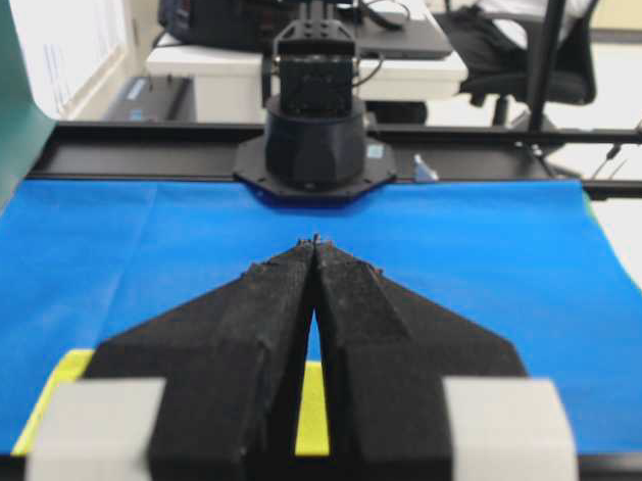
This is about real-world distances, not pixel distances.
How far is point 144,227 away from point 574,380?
43.5 centimetres

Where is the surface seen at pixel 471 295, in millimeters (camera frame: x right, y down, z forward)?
(136, 50, 591)

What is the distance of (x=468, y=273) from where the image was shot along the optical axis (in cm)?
62.1

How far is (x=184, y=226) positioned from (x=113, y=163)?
0.533 ft

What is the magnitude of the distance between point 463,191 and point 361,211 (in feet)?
0.43

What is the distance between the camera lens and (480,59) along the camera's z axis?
1710 mm

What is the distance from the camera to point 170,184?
29.23 inches

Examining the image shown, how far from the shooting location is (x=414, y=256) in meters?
0.64

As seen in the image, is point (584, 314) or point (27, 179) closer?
point (584, 314)

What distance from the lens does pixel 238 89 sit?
1270 millimetres

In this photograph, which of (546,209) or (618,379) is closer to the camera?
(618,379)

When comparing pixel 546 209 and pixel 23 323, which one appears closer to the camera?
pixel 23 323

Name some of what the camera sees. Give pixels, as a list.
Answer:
- towel (311, 414)

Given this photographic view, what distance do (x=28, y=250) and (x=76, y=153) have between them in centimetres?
19.9

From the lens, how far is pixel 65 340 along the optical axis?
20.88 inches

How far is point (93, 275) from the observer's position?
0.61m

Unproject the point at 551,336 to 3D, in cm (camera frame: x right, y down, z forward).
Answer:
(19.3, 8.0, 54.7)

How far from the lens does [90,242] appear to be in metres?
0.65
